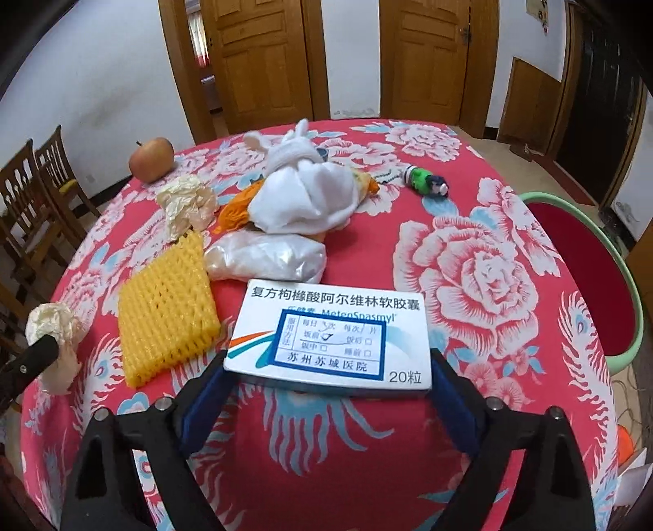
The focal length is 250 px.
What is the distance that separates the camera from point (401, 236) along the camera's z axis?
6.69 inches

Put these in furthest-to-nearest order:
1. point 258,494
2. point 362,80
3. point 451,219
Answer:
point 362,80
point 451,219
point 258,494

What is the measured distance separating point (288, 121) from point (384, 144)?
1.82 m

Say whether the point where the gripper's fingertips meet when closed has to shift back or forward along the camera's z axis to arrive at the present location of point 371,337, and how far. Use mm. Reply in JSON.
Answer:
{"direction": "back", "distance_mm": 24}

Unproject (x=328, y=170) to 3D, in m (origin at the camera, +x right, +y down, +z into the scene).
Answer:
(0.001, -0.059, 0.122)

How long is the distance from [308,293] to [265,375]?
0.04 m

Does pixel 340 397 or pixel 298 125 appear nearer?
pixel 340 397

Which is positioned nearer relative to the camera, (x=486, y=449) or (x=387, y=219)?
(x=486, y=449)

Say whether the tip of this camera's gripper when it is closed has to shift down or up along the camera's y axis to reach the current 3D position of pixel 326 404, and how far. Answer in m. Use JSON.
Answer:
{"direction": "down", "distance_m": 0.020}

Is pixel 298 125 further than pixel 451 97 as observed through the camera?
No

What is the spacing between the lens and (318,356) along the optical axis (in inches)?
3.97

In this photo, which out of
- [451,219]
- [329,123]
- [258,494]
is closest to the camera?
[258,494]

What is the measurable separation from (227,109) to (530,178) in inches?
96.04

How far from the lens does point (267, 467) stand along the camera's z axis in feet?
0.30

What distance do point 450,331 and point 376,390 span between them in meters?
0.06

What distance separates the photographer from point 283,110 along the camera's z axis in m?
1.58

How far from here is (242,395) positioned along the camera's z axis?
112 millimetres

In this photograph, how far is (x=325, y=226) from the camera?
13.8 centimetres

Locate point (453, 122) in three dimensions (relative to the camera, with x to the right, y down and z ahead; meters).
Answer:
(1.156, -1.476, 1.734)

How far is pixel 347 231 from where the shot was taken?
0.575 feet

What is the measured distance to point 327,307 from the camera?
0.11m

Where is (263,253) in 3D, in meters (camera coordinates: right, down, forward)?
(-0.032, -0.016, 0.125)

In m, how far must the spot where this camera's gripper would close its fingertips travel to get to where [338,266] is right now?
0.06

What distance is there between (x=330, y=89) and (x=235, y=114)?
34.49 inches

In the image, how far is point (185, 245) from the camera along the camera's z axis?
141 millimetres

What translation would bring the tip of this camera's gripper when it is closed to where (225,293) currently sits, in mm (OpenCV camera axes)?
(-66, -30, 21)

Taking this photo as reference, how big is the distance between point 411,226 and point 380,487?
0.17 m
